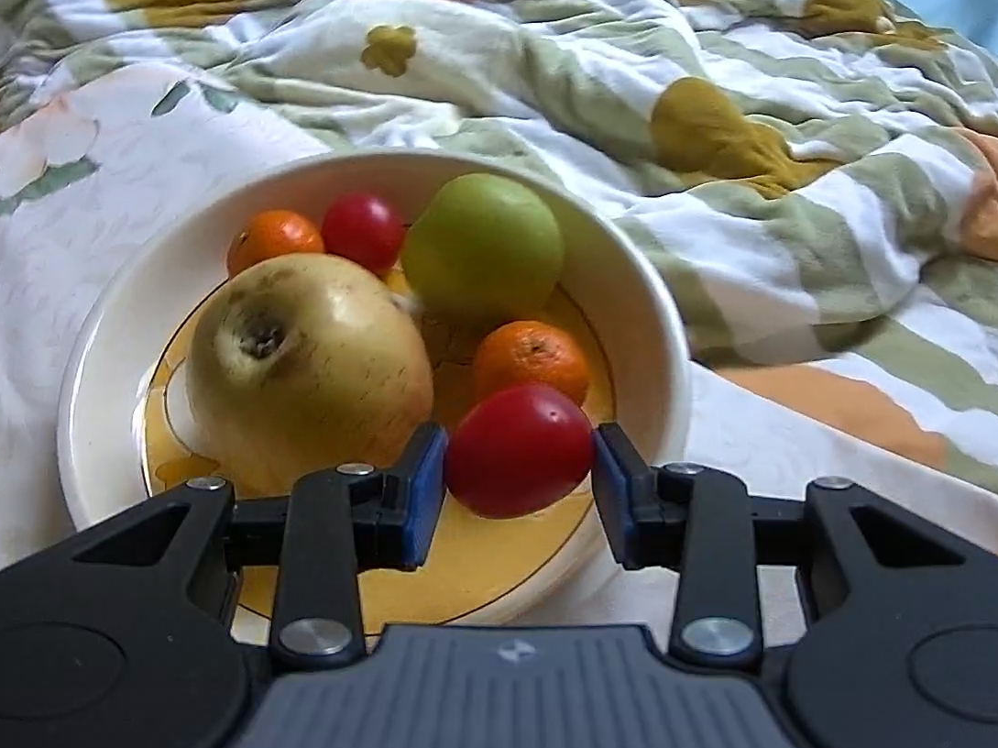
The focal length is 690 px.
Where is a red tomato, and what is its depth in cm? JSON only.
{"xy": [521, 451], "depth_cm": 12.9}
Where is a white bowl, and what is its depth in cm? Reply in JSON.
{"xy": [613, 286], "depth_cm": 22.1}
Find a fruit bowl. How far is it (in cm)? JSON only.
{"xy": [119, 447], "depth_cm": 18.4}
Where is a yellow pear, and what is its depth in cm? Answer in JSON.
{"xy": [308, 368], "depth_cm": 15.6}
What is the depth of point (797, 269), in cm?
43.2
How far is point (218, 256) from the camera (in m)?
0.242
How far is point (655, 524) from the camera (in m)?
0.096
